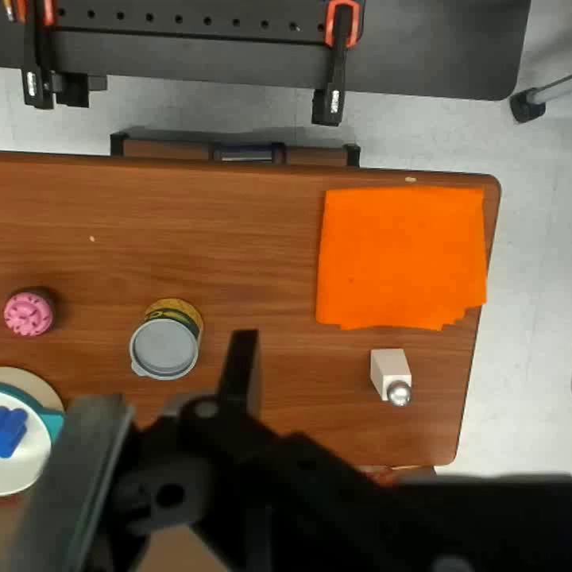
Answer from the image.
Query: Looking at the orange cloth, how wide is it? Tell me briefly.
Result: Just about 0.174m.
